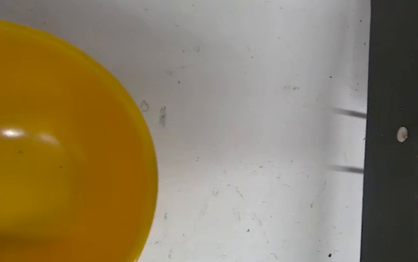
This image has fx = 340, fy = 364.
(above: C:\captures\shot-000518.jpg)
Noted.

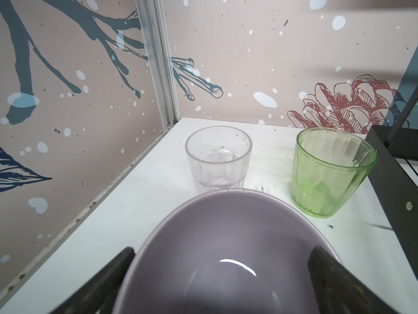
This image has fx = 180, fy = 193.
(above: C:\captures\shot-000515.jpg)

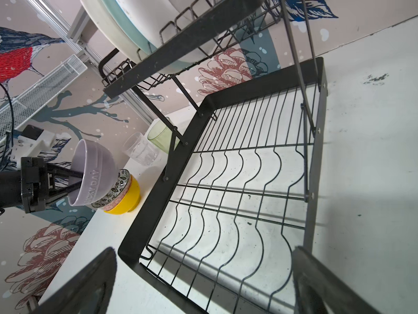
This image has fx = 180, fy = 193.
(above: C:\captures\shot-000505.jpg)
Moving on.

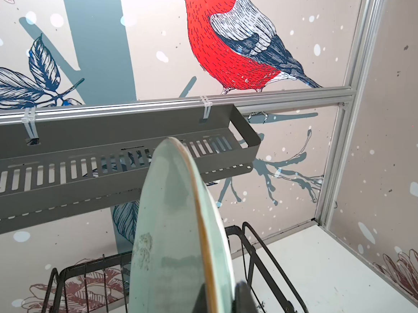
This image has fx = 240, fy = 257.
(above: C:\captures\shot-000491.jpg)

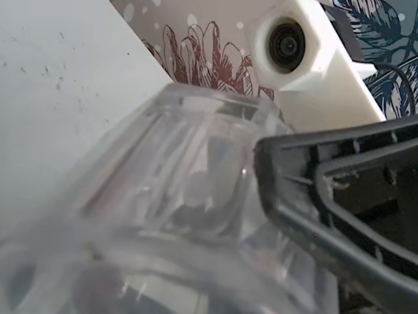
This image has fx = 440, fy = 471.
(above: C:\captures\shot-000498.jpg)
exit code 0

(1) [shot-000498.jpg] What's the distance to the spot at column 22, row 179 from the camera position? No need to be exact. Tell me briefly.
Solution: It's 0.42 metres away.
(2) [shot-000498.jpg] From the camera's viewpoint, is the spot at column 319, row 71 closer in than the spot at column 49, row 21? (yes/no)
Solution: yes
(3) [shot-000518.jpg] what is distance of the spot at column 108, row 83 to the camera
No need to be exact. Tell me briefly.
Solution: I'd estimate 0.15 metres.
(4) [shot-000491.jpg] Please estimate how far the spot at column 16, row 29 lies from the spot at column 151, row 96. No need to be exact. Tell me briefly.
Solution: Straight line: 0.21 metres.
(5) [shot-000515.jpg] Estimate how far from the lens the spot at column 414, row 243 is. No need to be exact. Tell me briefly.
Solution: I'd say 0.16 metres.
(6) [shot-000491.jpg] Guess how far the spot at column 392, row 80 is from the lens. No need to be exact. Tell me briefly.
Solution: Close to 0.57 metres.
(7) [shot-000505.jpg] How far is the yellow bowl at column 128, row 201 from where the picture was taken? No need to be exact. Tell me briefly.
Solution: I'd say 0.46 metres.
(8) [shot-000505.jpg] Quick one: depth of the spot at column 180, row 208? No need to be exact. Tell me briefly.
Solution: Roughly 0.38 metres.
